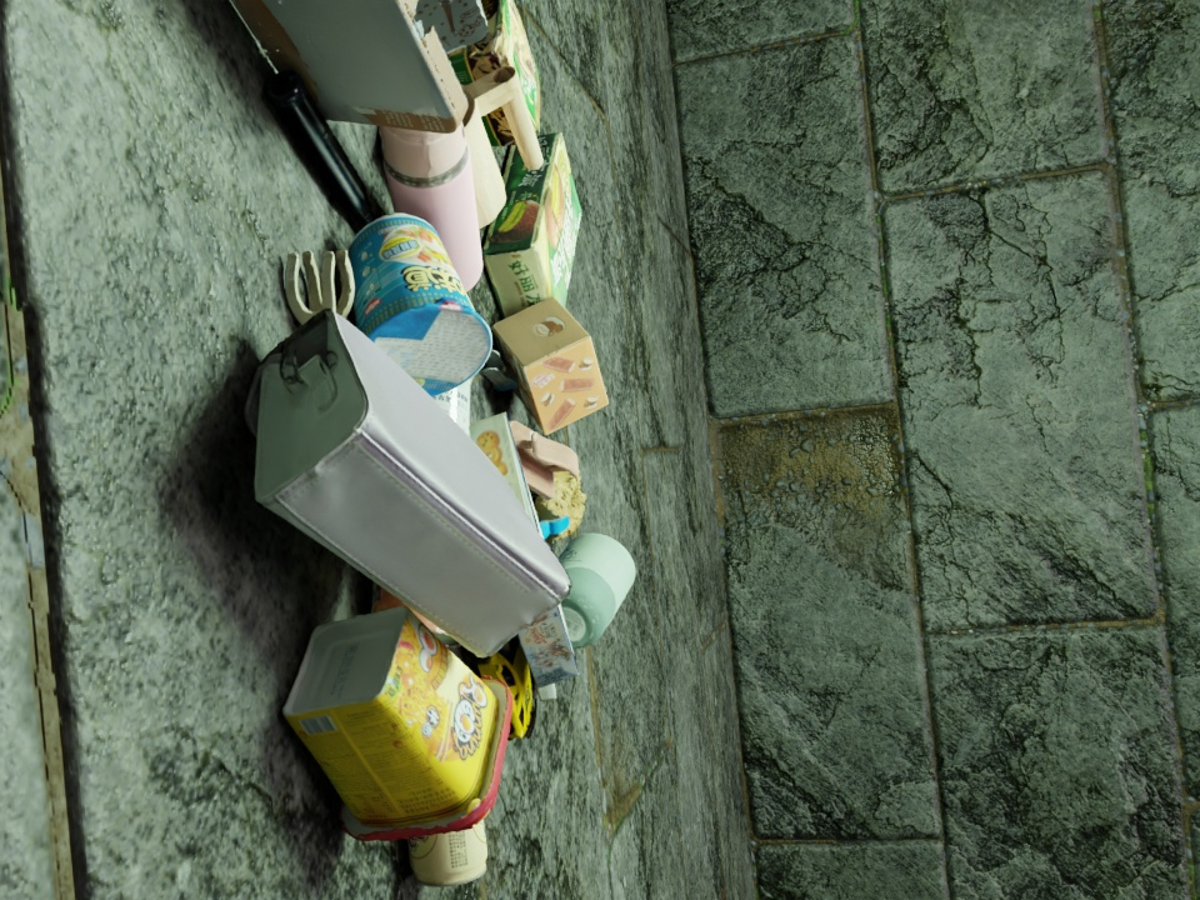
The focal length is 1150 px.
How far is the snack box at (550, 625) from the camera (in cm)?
103.3
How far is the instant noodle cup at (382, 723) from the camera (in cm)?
73.8
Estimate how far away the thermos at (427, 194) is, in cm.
89.5
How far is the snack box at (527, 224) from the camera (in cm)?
128.8
